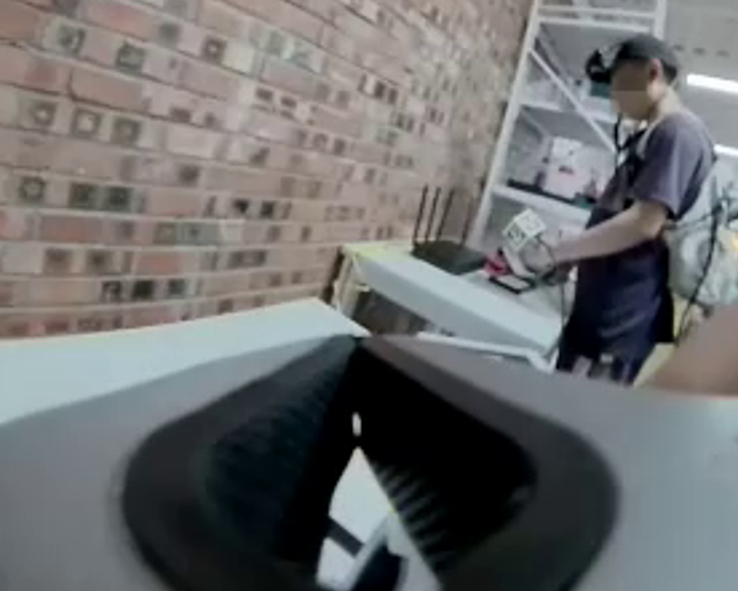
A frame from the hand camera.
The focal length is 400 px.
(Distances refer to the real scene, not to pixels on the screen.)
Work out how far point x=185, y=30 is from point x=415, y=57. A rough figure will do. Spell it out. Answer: seventy-eight centimetres
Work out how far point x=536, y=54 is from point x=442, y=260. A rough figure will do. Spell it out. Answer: one hundred twenty-two centimetres
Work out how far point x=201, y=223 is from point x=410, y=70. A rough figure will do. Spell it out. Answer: seventy-nine centimetres
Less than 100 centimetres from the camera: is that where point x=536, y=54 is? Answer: no
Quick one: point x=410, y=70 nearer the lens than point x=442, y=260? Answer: yes
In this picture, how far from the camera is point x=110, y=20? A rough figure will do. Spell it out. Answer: forty-five centimetres
